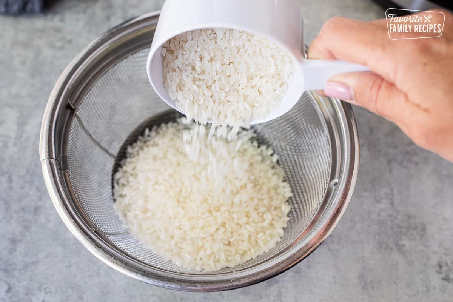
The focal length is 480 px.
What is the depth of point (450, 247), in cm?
34.2
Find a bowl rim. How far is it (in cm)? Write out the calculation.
Pixel: (159, 276)
Opposite edges: (39, 149), (331, 228)
Size in pixels = sqrt((331 - 39)**2 + (228 - 149)**2) = 302 px
True size ~ 17.9 cm
Depth = focal length * true size / size in pixels = 480 * 17.9 / 302 = 28.5 cm
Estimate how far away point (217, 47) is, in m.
0.28
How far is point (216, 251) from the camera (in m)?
0.32
